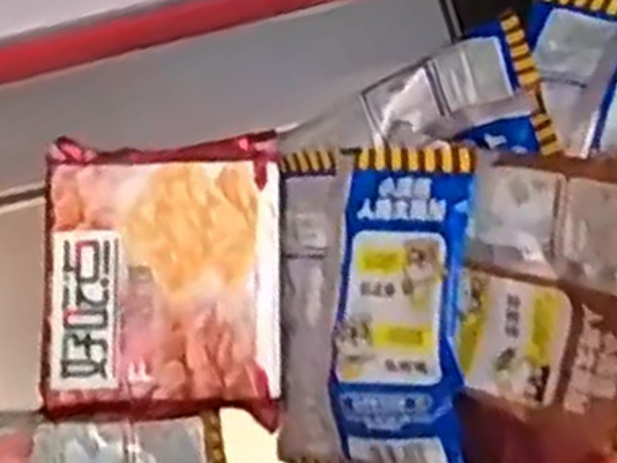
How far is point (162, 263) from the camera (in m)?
0.58
